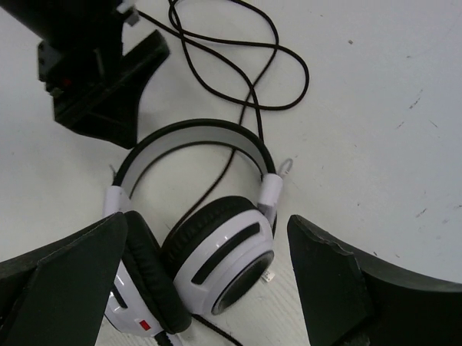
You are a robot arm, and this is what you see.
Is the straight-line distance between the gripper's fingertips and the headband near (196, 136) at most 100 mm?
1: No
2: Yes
1
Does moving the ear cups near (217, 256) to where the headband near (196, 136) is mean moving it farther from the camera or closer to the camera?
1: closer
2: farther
2
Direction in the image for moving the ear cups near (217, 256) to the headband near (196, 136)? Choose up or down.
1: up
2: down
1
